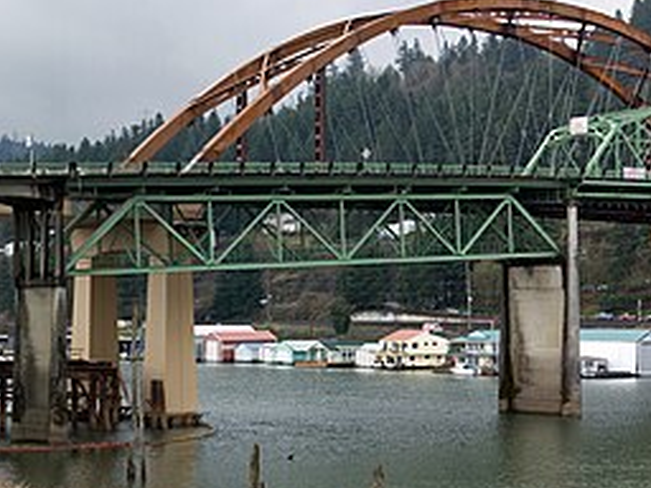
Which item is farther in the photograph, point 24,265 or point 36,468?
point 24,265

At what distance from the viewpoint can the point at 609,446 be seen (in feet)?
252

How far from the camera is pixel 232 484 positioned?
2362 inches

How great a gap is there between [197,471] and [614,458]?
1714 cm

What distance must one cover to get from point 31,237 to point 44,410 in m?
8.17

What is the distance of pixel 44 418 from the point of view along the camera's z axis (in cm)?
7438

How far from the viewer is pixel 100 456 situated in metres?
70.5

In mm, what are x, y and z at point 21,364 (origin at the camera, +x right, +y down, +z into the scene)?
(-12755, 5077, 76051)

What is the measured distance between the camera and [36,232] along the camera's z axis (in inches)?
3091

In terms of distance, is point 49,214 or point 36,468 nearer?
point 36,468

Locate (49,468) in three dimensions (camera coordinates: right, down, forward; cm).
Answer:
(-993, 811, 6514)

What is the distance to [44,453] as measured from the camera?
234ft

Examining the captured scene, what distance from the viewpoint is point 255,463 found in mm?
57203

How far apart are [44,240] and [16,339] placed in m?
4.51

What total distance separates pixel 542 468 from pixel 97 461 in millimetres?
16773

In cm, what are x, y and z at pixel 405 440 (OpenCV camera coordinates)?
(351, 864, 7882)

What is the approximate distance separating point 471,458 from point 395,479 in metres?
8.75

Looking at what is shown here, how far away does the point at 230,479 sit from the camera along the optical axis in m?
61.7

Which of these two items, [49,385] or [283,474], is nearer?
[283,474]

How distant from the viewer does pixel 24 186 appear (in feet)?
254

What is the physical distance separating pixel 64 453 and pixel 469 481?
18013 millimetres
